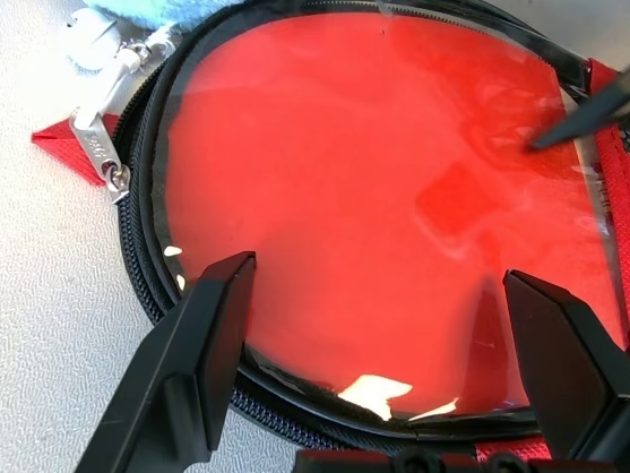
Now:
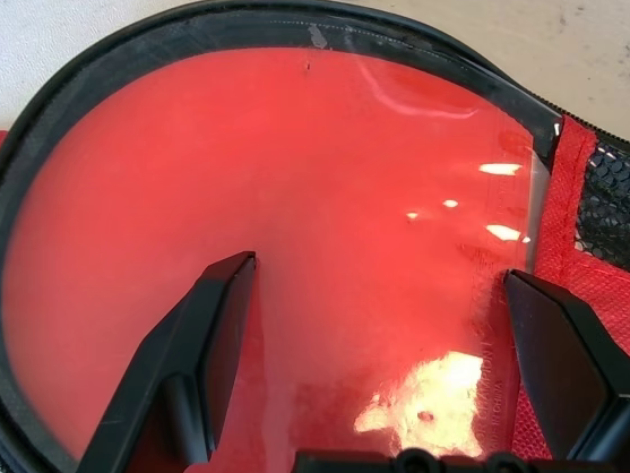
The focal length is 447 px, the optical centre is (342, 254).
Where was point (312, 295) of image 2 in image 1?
[480, 274]
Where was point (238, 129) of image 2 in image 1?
[428, 117]
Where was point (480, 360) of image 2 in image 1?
hidden
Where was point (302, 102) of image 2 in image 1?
[485, 110]
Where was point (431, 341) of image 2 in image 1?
hidden
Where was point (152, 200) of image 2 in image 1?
[346, 156]
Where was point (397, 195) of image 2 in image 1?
[560, 209]
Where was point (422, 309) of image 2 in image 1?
hidden
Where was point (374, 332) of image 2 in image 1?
hidden
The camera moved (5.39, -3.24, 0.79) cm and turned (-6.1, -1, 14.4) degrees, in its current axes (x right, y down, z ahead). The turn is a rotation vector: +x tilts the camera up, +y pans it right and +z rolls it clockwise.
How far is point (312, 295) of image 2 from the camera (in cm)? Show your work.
Match in image 1: (480, 274)
Lens distortion: small
Without the rotation = (480, 274) rotated by (6.1, 1, -14.4) degrees = (484, 190)
Shift in x = 484 - 312 = 172 px
Pixels from centre = 484 - 342 = 142 px
Depth = (focal length * move right - pixels from centre * move ahead) / shift = (447 * 5.39 - 142 * 0.79) / 172 = (2409.33 - 112.18) / 172 = 2297.15 / 172 = 13.4 cm
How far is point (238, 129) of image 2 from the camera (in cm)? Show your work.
Match in image 1: (428, 117)
Lens distortion: small
Without the rotation = (428, 117) rotated by (6.1, 1, -14.4) degrees = (395, 44)
Shift in x = 395 - 238 = 157 px
Pixels from centre = 395 - 342 = 53 px
Depth = (focal length * move right - pixels from centre * move ahead) / shift = (447 * 5.39 - 53 * 0.79) / 157 = (2409.33 - 41.87) / 157 = 2367.46 / 157 = 15.1 cm
